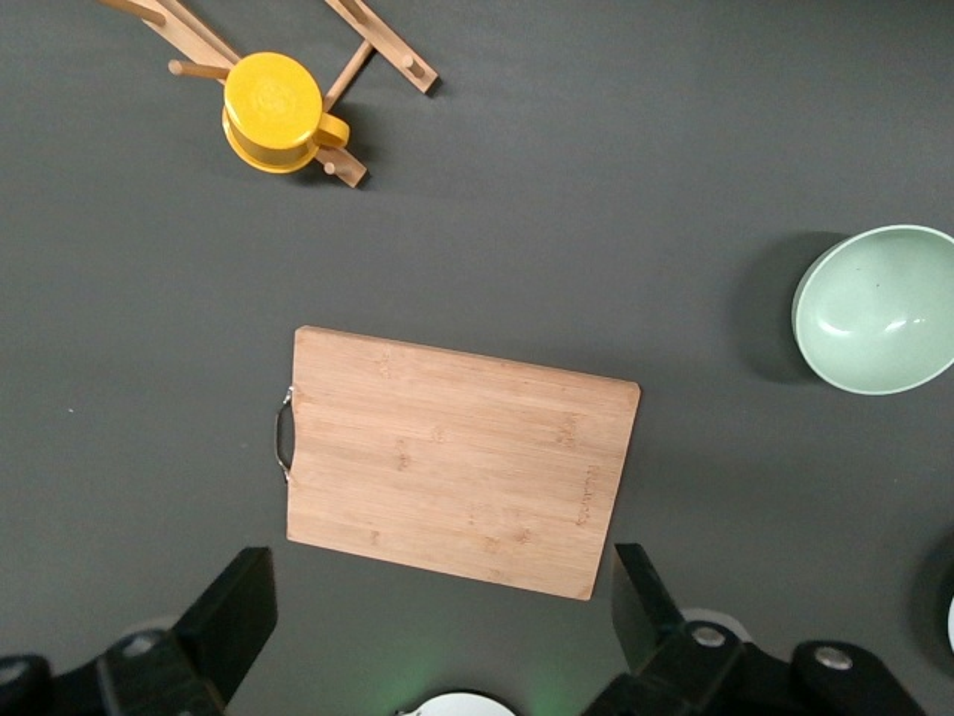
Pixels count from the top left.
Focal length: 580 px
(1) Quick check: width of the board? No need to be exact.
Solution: 33 centimeters
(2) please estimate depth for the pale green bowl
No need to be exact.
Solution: 49 centimeters
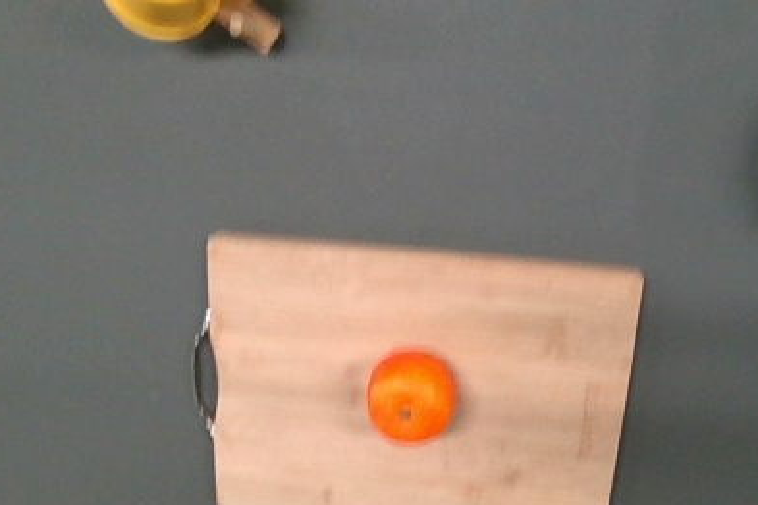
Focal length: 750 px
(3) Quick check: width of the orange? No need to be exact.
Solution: 7 centimeters
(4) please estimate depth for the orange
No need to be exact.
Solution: 54 centimeters
